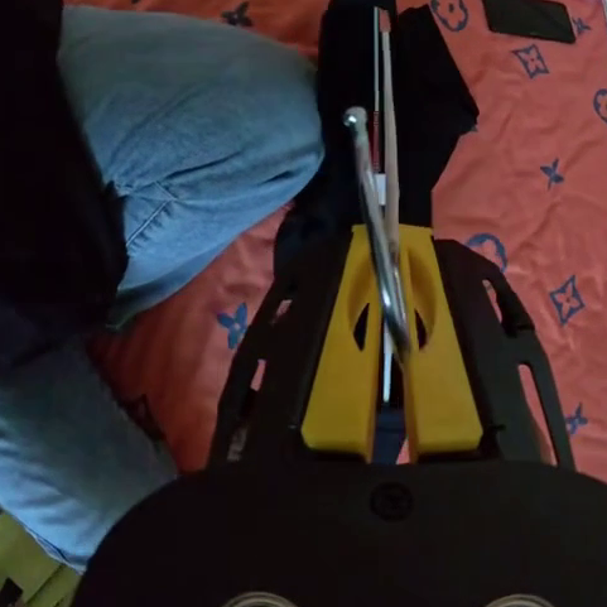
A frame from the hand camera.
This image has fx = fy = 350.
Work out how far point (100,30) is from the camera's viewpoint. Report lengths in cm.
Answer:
22.9 cm
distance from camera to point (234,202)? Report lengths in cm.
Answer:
28.9 cm
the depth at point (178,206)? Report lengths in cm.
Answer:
28.2 cm
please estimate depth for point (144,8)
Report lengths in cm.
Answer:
35.9 cm
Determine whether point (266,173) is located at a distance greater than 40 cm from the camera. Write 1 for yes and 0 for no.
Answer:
0
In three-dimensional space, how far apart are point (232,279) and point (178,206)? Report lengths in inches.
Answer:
5.8 in
